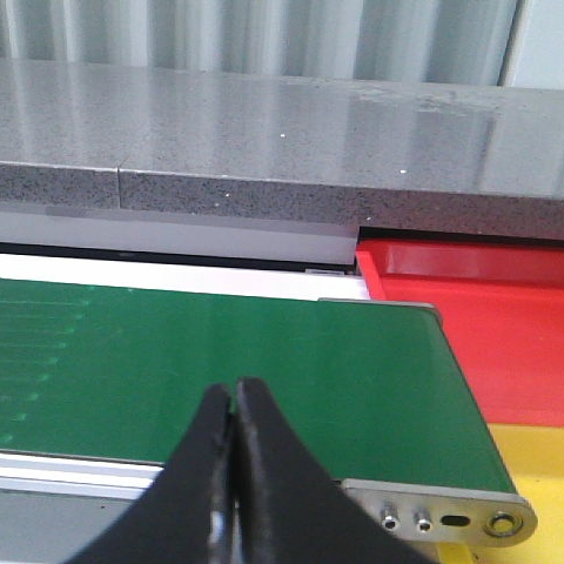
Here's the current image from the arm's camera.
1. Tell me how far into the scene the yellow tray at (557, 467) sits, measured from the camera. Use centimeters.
33.5
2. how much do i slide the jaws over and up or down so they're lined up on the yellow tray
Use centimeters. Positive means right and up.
[18.4, -15.3]
